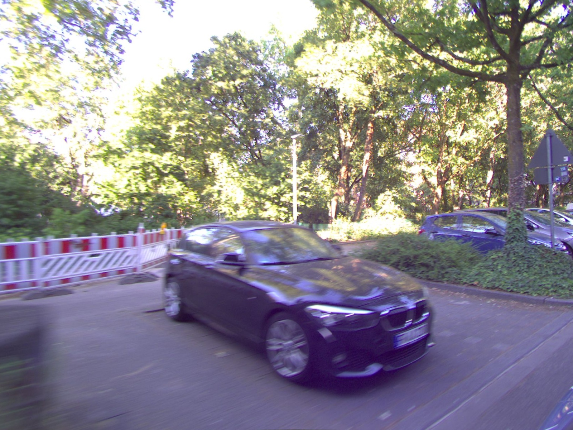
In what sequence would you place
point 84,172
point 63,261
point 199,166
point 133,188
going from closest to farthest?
point 63,261 < point 133,188 < point 199,166 < point 84,172

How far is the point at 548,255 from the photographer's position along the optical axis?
22.1 feet

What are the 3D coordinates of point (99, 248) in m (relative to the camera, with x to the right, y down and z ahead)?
(-4.12, 0.70, 7.95)

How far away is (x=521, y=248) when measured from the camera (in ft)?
21.6

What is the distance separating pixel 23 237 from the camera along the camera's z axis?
32.3ft

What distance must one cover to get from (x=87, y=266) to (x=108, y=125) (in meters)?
23.0

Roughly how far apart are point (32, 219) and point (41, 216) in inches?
71.2

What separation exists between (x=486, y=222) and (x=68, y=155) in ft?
136

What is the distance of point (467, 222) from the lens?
30.9ft

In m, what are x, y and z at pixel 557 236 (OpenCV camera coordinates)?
(6.61, 0.50, 8.50)

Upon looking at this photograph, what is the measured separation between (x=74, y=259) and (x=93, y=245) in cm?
338

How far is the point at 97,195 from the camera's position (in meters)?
16.0

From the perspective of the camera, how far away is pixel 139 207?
1451cm

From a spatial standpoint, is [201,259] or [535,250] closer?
[201,259]

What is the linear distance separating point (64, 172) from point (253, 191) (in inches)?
1478

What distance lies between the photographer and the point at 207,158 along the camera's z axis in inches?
658

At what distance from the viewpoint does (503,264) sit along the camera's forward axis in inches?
265

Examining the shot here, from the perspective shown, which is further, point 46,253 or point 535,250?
point 46,253

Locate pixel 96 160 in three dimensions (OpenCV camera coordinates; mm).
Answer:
(-7319, -2023, 13886)

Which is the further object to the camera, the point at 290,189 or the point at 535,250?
the point at 290,189

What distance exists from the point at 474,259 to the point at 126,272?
799 centimetres

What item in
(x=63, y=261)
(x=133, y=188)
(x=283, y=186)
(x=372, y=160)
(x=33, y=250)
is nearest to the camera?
(x=33, y=250)

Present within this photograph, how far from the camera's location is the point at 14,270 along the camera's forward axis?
9.37m
